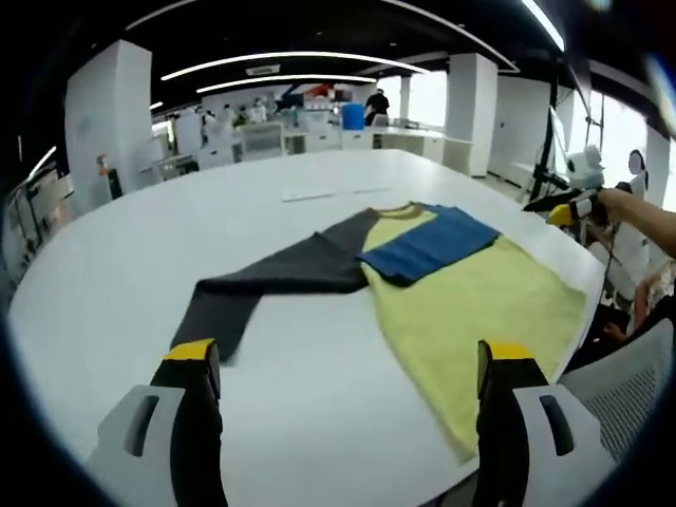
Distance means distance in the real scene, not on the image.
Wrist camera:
what is distance between the spot at pixel (282, 66) and the spot at pixel (474, 194)
22 ft.
Tell me the distance between the camera and the spot at pixel (196, 149).
6 ft.
Which one is closer to the lens, the spot at pixel (513, 243) or the spot at pixel (474, 194), in this image?
The spot at pixel (513, 243).
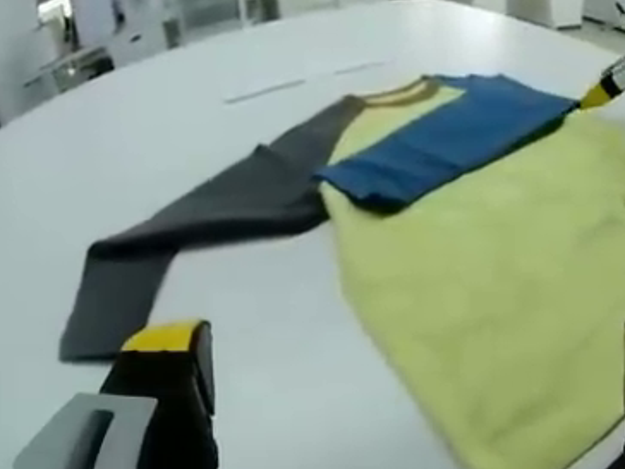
what is distance between the spot at pixel (270, 74) and the spot at pixel (153, 169)
1 ft.
Which one is closer to the lens, the spot at pixel (445, 19) or the spot at pixel (153, 169), in this image?
The spot at pixel (153, 169).
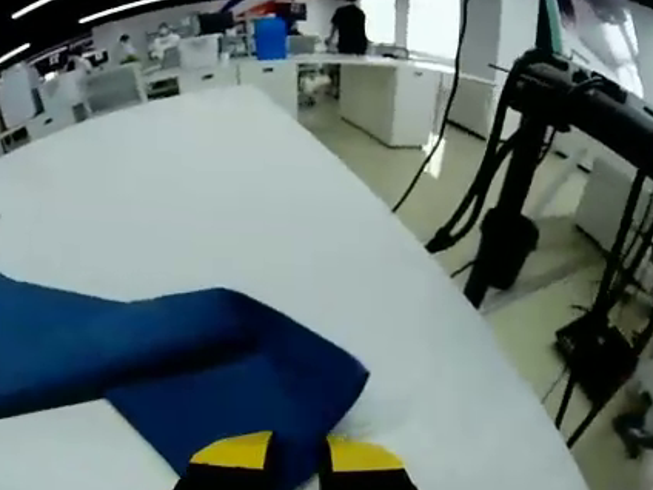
what is distance between the spot at pixel (262, 60) and the spot at pixel (228, 10)
14 ft.
Which one is closer to the lens, the spot at pixel (170, 99) or the spot at pixel (143, 83), in this image?
The spot at pixel (170, 99).
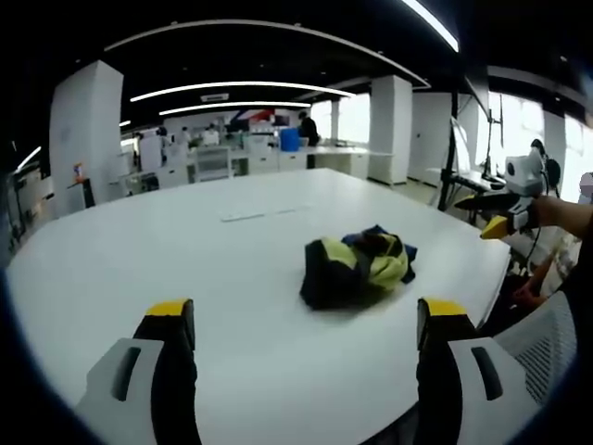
what is distance between the spot at pixel (396, 173) and the spot at pixel (309, 233)
14 ft.
Which one is closer to the lens, the spot at pixel (268, 87) or the spot at pixel (346, 334), in this image?
The spot at pixel (346, 334).
